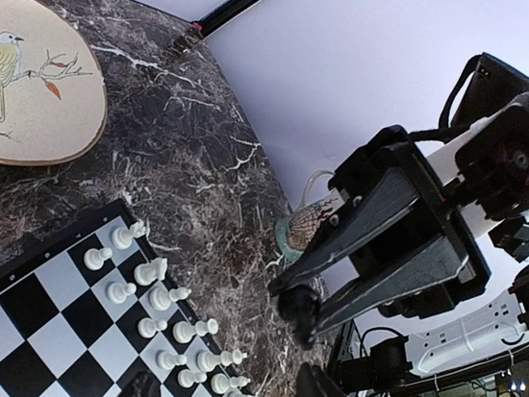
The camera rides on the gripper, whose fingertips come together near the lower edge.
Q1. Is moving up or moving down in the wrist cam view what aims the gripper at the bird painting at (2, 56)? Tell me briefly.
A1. Up from the camera's view.

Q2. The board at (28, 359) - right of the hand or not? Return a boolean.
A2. False

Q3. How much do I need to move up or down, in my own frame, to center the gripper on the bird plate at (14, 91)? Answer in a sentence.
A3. Offset is 0.084 m up.

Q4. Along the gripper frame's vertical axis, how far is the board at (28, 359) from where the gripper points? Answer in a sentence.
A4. Move the gripper 0.062 m down.

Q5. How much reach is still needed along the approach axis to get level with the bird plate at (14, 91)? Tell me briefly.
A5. Still 0.182 m.

